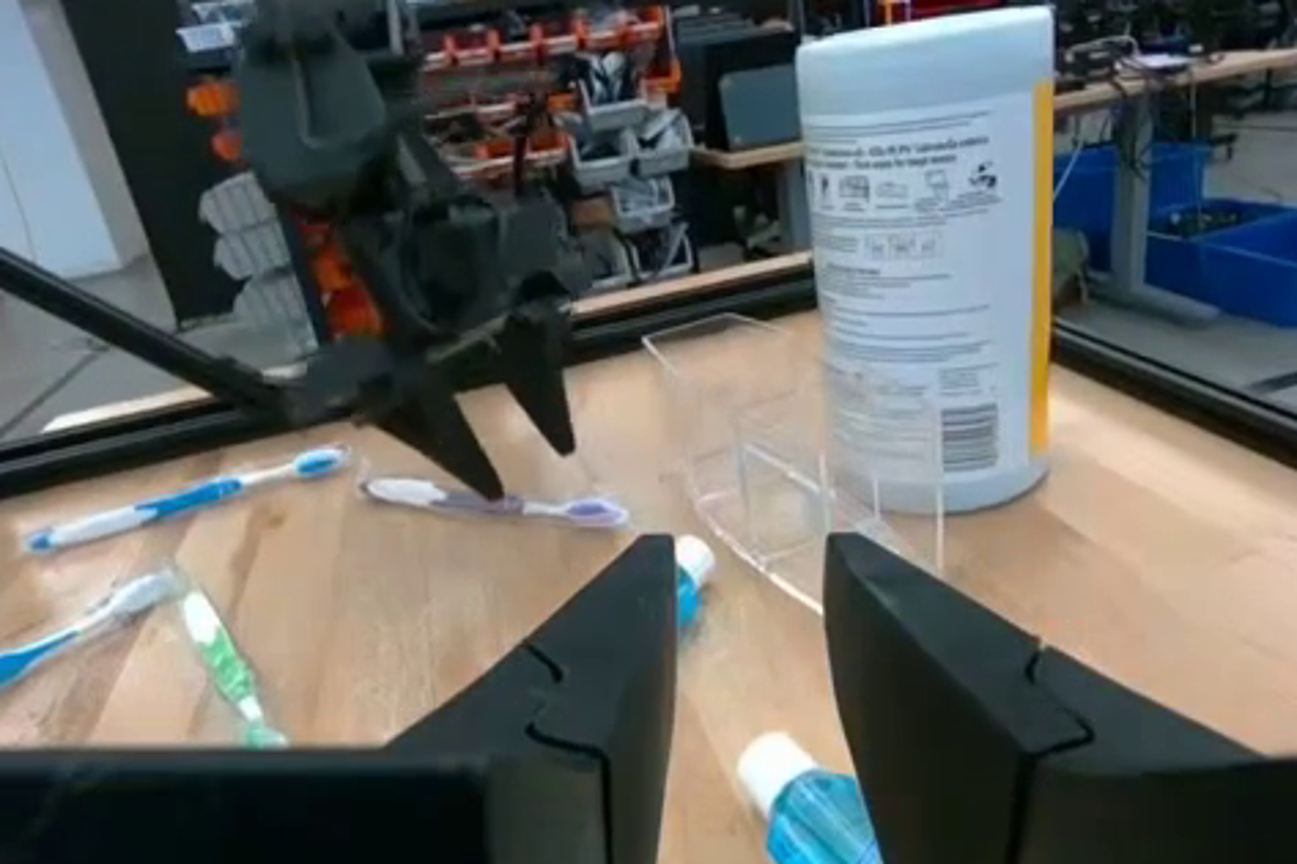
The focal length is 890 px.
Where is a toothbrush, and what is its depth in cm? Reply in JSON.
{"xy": [4, 667], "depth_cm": 40.7}
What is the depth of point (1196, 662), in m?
0.304
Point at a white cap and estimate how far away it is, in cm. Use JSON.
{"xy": [771, 763], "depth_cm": 27.3}
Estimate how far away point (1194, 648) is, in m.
0.310
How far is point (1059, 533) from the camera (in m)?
0.387
